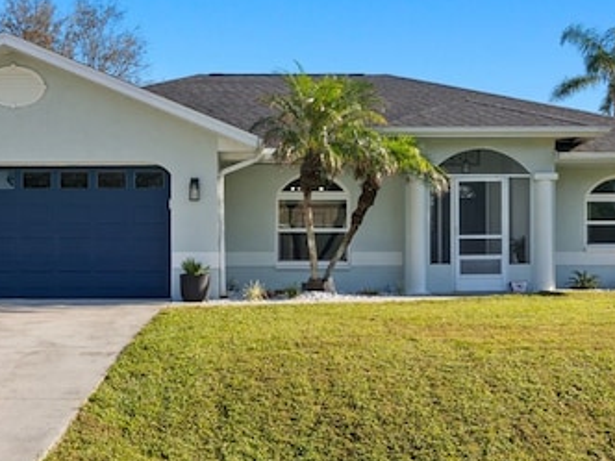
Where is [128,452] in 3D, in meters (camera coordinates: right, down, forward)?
(-1.25, 1.55, 5.21)

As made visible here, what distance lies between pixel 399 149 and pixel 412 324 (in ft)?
15.3

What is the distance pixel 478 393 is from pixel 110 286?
28.6 feet

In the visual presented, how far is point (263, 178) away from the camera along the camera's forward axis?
15.3m

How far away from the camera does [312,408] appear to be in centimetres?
614

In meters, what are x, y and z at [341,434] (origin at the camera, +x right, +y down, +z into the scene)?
(0.25, 1.52, 5.67)

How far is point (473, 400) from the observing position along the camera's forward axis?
20.6 ft

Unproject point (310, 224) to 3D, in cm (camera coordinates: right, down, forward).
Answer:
(4, -10, 1430)

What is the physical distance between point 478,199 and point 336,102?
405cm

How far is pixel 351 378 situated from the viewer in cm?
682

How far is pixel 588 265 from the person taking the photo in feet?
54.8

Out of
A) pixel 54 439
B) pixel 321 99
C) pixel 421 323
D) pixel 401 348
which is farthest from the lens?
pixel 321 99

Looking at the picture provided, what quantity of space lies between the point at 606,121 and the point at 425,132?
4.78 meters

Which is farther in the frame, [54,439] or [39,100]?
[39,100]

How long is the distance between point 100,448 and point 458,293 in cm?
1071

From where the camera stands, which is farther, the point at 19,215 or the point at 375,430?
the point at 19,215

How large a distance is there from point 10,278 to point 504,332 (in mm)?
8844

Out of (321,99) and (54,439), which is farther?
(321,99)

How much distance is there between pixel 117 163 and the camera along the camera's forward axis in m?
13.5

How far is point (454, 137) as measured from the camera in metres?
14.9

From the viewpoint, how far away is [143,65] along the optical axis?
114 feet

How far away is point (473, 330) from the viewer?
9139mm

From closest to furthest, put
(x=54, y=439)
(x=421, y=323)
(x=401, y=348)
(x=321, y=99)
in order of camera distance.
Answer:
(x=54, y=439) < (x=401, y=348) < (x=421, y=323) < (x=321, y=99)
